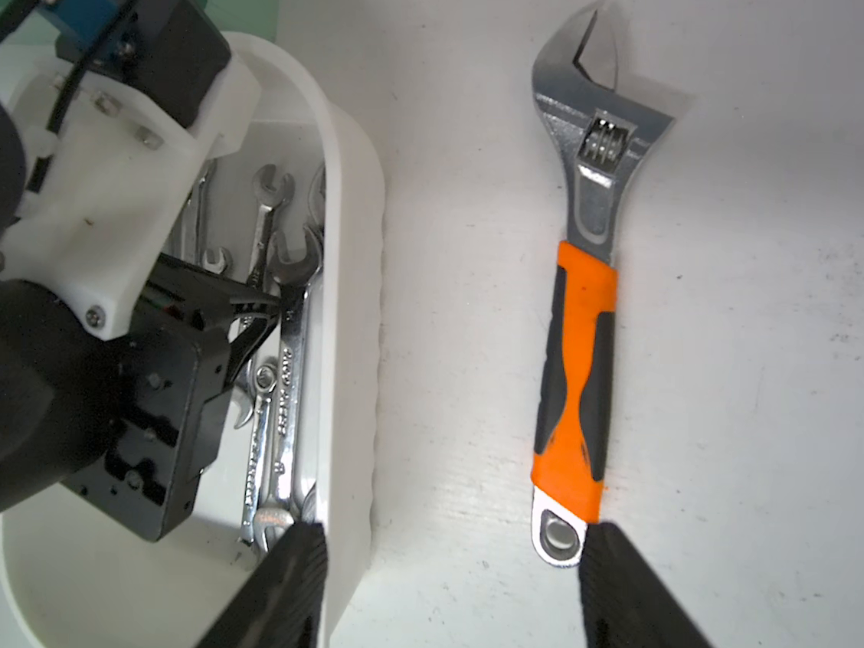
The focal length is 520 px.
Q1. I need the distance from the fingertips to the orange-handled adjustable wrench at pixel x=578, y=309. Answer in a sentence.
A1. The orange-handled adjustable wrench at pixel x=578, y=309 sits 11.9 cm from the gripper's fingertips.

